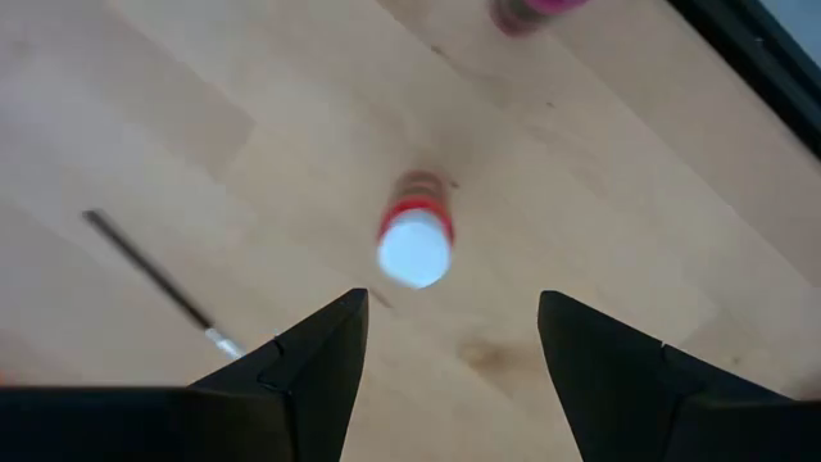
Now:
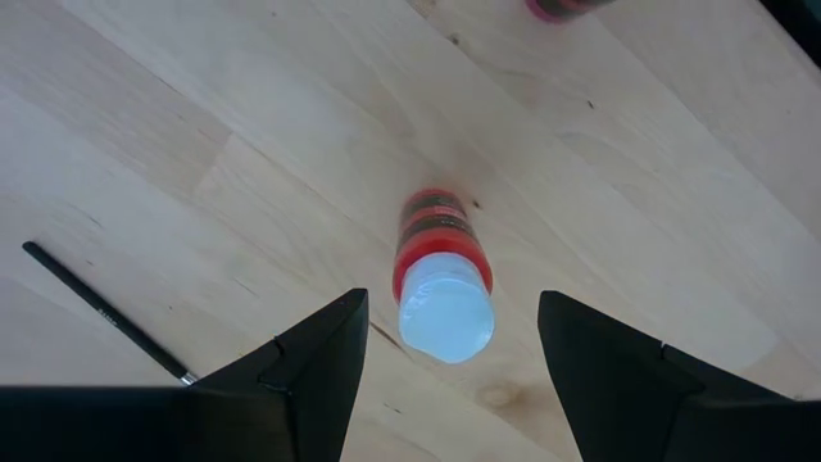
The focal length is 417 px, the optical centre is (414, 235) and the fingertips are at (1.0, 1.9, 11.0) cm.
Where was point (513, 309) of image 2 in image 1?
[487, 275]
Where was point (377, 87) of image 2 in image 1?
[373, 87]
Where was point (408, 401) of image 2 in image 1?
[399, 357]
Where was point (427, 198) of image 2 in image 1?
[413, 178]
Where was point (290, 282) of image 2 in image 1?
[301, 249]
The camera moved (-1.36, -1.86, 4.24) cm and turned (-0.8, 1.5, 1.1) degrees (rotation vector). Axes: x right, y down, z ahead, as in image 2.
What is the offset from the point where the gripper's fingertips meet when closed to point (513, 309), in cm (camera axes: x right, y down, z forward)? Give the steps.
Same point in image 1: (487, 275)
Lens distortion: small
Without the rotation = (487, 275) rotated by (0.8, -1.5, -1.1) degrees = (476, 268)
Shift in y = 268 - 309 = -41 px
Pixels from centre = 268 - 235 = 33 px
Depth = (focal length * move down - pixels from centre * move ahead) / shift = (417 * (-1.86) - 33 * 4.24) / (-41) = (-775.62 - 139.92) / (-41) = -915.54 / (-41) = 22.3 cm
Right of the camera = (x - centre x) * depth / focal length = (513 - 414) * 22.3 / 417 = 5.3 cm
Down from the camera = (y - centre y) * depth / focal length = (309 - 235) * 22.3 / 417 = 4.0 cm
Offset = (right, down, depth) - fingertips = (5.3, 4.0, 22.3) - (1.0, 1.9, 11.0) = (4.3, 2.1, 11.3) cm
Is that point where the fingertips would close? no
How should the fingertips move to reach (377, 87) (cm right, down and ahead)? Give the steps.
Same point in image 1: (373, 87)
Lens distortion: small
Without the rotation = (373, 87) rotated by (0.8, -1.5, -1.1) degrees = (359, 81)
Shift in x = 359 - 377 = -18 px
Pixels from centre = 359 - 414 = -55 px
Depth = (focal length * move right - pixels from centre * move ahead) / shift = (417 * (-1.36) - (-55) * 4.24) / (-18) = (-567.12 - (-233.2)) / (-18) = -333.92 / (-18) = 18.6 cm
Right of the camera = (x - centre x) * depth / focal length = (377 - 414) * 18.6 / 417 = -1.7 cm
Down from the camera = (y - centre y) * depth / focal length = (87 - 235) * 18.6 / 417 = -6.6 cm
Offset = (right, down, depth) - fingertips = (-1.7, -6.6, 18.6) - (1.0, 1.9, 11.0) = (-2.7, -8.5, 7.6) cm
Is that point where the fingertips would close? no
